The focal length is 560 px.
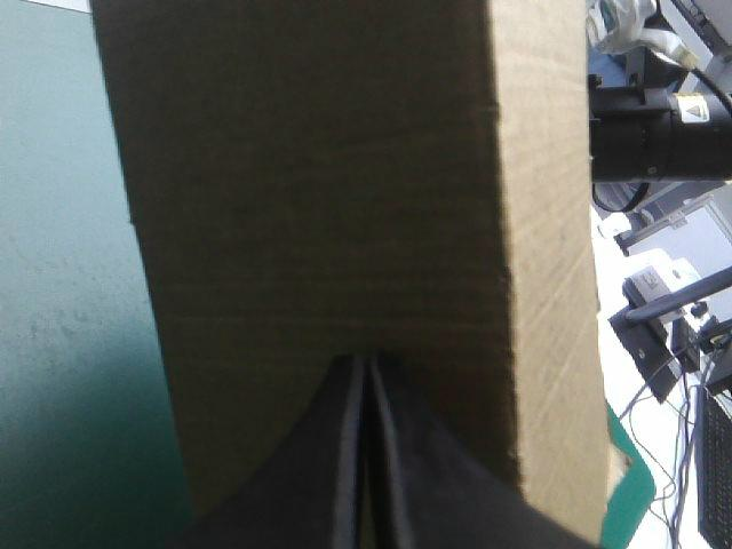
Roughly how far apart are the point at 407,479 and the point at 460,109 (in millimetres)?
65

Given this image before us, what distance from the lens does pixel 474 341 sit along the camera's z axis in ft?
0.367

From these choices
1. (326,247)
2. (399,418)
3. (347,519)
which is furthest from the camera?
(326,247)

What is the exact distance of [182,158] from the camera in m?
0.140

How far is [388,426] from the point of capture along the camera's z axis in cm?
8.7

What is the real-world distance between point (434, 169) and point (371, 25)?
0.030m

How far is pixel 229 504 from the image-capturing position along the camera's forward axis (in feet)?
0.221

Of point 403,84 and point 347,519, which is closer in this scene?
point 347,519

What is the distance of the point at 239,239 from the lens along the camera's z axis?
0.445 ft

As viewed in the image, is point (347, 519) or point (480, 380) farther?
point (480, 380)

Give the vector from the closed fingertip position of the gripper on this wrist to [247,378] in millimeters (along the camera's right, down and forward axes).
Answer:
(-30, 2, 24)

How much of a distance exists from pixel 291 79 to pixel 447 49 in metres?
0.035

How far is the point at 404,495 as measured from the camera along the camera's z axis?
0.225 feet

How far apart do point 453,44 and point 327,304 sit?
6.0 cm

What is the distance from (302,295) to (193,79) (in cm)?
5.7

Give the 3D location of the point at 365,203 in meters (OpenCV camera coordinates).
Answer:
(0.001, -0.009, 0.116)

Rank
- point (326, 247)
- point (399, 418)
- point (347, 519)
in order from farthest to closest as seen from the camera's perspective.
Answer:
point (326, 247) > point (399, 418) > point (347, 519)

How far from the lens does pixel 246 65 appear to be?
0.124 m

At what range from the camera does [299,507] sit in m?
0.066

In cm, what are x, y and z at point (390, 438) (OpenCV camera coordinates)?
(0.4, 2.8, 8.3)

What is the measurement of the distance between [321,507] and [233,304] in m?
0.081

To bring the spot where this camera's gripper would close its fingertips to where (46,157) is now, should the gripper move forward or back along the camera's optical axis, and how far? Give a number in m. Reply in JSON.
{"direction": "forward", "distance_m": 0.334}

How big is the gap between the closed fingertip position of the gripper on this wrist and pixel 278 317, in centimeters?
2.9

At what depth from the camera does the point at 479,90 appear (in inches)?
3.96

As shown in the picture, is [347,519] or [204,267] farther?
[204,267]

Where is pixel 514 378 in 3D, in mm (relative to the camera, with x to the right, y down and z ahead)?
(30, 26, 111)
